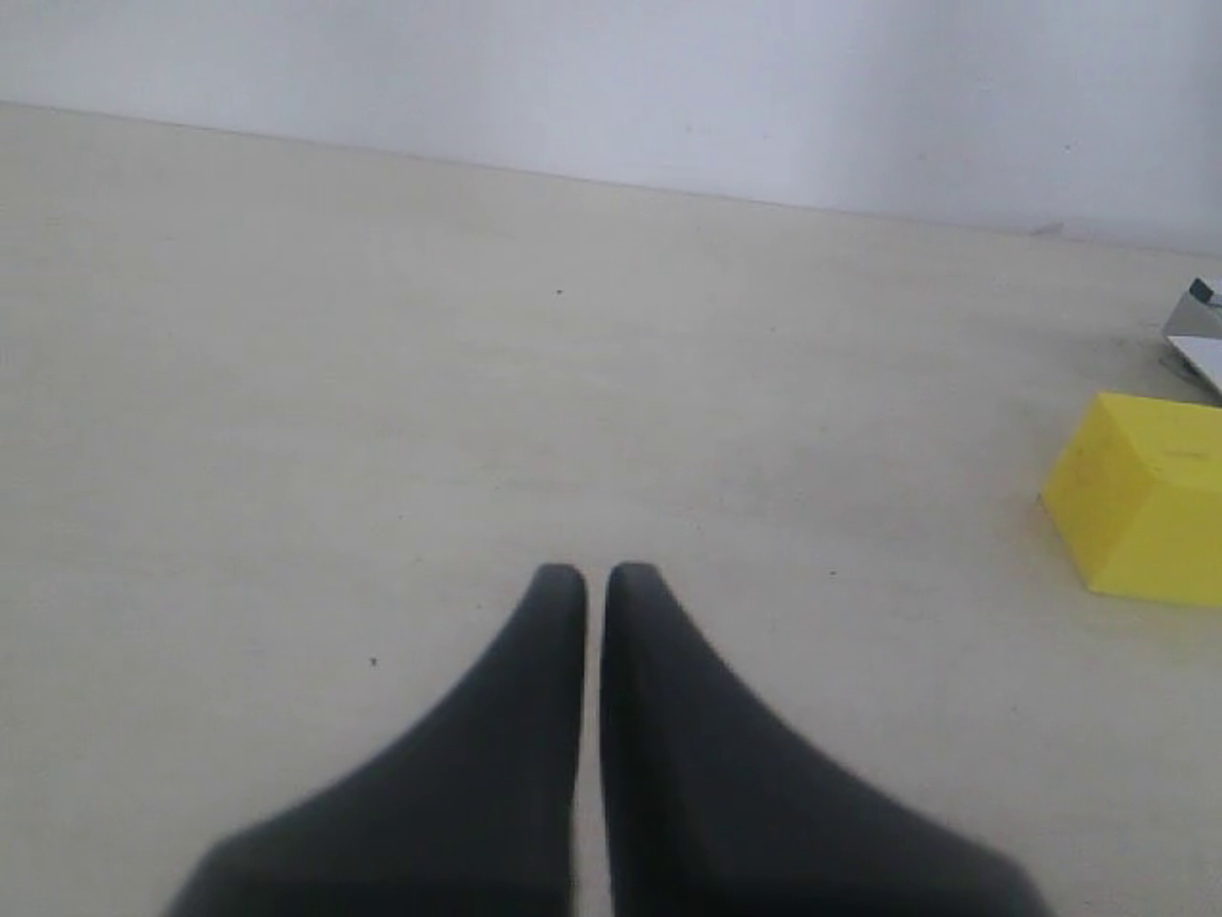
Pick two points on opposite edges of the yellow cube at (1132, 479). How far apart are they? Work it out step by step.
True span ≈ 8.2 cm
Opposite edges: (1132, 398), (1132, 595)
Span in pixels = 595 - 398 = 197 px
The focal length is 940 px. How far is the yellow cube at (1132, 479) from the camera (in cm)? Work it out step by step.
Depth = focal length · true span / span in pixels = 940 · 8.2 / 197 = 39.1 cm
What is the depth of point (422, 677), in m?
0.310
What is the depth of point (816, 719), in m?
0.317
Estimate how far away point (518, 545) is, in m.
0.365
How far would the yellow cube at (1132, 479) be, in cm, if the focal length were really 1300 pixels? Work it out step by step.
Depth = focal length · true span / span in pixels = 1300 · 8.2 / 197 = 54.1 cm
